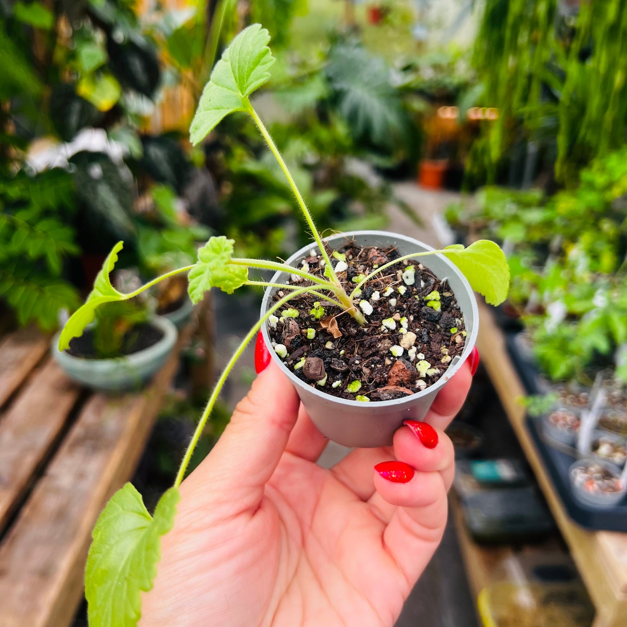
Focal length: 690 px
Please work out how wide the pot rim near column 377, row 403 is. (in centimetres) Digits only.
6.3
Please work out how wide the gray plastic pot near column 378, row 413 is. (in centimetres) Digits only.
6.2
Estimate how far from the lens the hairy leaf stem near column 223, row 379 is. (in centimetres) Digits only.
19.1
